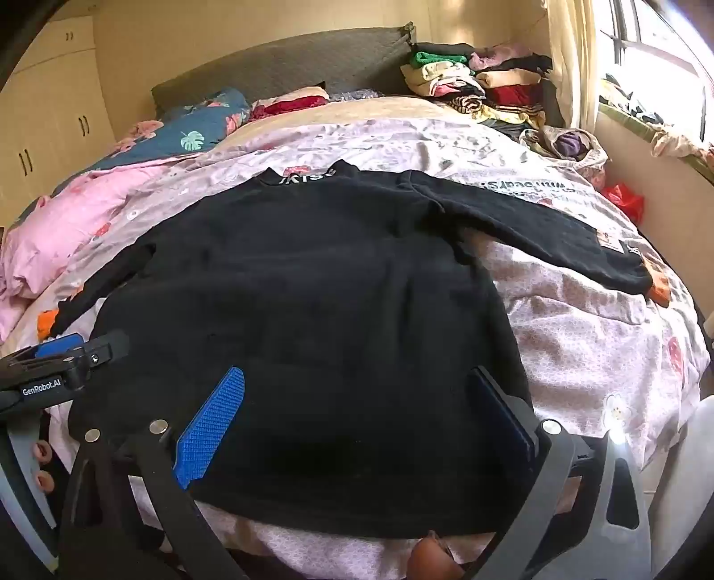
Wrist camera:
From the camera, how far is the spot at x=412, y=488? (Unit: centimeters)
11.8 centimeters.
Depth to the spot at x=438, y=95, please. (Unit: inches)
49.6 inches.
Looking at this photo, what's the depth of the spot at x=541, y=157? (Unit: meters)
0.461 meters.
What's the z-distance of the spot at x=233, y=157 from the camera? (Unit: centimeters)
62.0 centimeters.
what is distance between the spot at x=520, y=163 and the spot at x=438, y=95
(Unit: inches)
49.2 inches.
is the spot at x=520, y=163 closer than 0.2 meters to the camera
No.
